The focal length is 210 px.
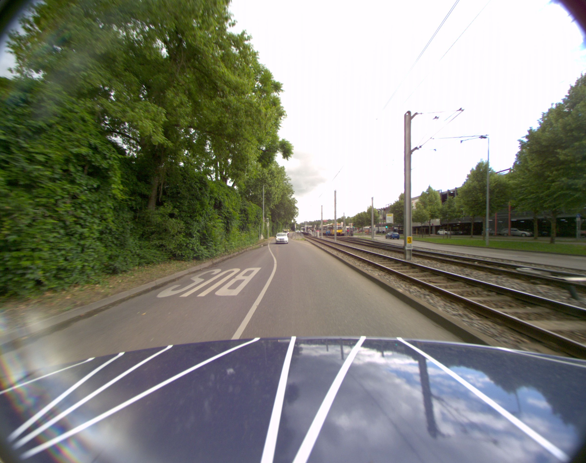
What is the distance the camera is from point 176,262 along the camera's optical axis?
31.0 ft

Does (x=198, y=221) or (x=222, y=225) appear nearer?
(x=198, y=221)

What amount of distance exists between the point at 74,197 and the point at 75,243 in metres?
1.10

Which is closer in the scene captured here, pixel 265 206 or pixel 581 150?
pixel 581 150

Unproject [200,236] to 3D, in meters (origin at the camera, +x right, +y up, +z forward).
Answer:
(-4.68, -0.12, 10.34)

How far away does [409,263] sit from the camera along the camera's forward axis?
987cm

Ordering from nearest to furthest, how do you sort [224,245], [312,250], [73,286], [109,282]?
1. [73,286]
2. [109,282]
3. [224,245]
4. [312,250]

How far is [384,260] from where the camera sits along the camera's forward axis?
35.2ft

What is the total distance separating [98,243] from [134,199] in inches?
87.5

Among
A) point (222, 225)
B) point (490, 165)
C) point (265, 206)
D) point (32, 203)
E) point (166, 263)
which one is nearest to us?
point (32, 203)

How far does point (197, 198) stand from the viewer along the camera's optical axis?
995 cm

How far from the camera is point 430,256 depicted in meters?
12.5

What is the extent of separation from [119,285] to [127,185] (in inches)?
138

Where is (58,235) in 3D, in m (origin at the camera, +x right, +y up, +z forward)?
(-5.22, -0.03, 4.56)

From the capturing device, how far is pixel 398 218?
2143 inches

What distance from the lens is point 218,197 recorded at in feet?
40.0

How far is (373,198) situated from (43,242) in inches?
1461

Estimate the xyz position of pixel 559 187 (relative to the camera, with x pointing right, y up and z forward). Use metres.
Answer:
(20.04, 3.49, 15.54)

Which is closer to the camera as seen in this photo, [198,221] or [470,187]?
[198,221]

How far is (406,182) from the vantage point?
34.2ft

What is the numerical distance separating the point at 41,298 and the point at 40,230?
4.66 feet

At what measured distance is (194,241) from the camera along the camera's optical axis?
9854mm

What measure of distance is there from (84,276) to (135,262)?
2862 mm
